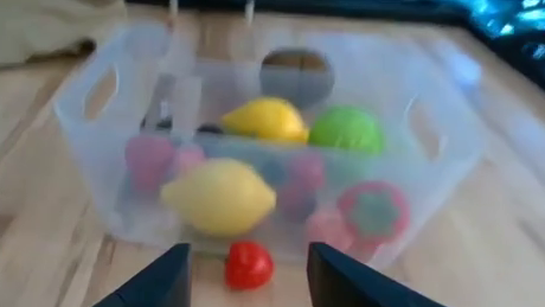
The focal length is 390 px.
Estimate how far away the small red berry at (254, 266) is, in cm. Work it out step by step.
Real size ≈ 2.5 cm
Endpoints: (225, 266), (274, 266)
Apparent size = 274 - 225 = 49 px
Distance from the camera = focal length × real size / apparent size = 390 × 2.5 / 49 = 19.9 cm
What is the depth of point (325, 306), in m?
0.090
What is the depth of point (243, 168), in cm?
17.3
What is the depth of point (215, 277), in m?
0.211
